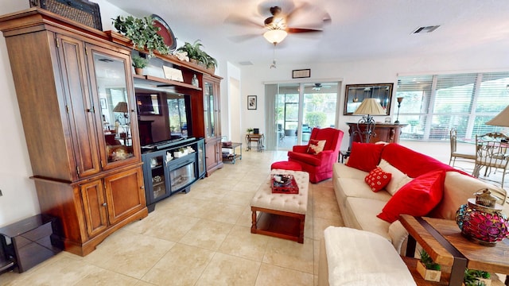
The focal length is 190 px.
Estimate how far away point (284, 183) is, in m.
2.219
